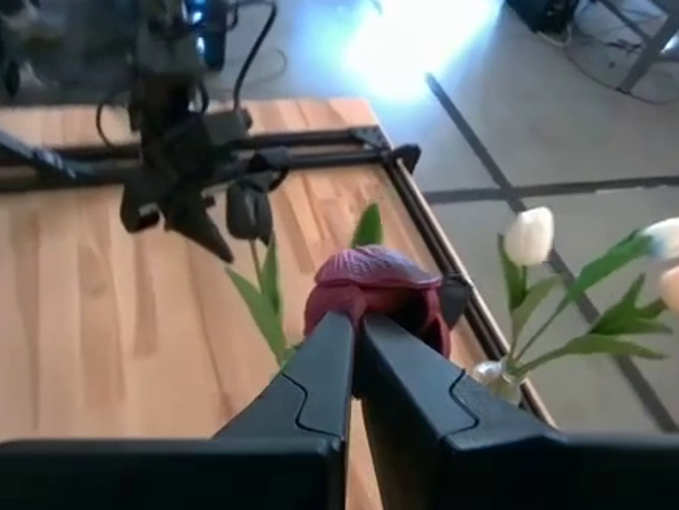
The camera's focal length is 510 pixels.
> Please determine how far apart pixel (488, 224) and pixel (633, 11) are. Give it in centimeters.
215.0 cm
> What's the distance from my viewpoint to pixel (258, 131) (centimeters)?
84.9 cm
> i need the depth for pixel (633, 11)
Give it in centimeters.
319.3 cm
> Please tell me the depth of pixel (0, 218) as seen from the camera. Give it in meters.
0.646 m
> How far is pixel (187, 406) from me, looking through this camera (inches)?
21.7 in
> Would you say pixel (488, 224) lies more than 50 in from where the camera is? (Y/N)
Y
